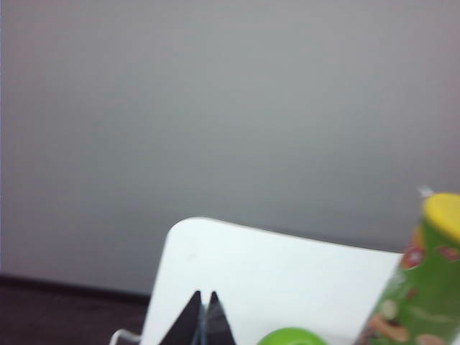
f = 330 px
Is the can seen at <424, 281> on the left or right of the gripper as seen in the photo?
right
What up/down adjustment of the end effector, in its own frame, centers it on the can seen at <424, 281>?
4.6in down
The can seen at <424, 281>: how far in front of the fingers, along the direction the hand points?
about 4.6in
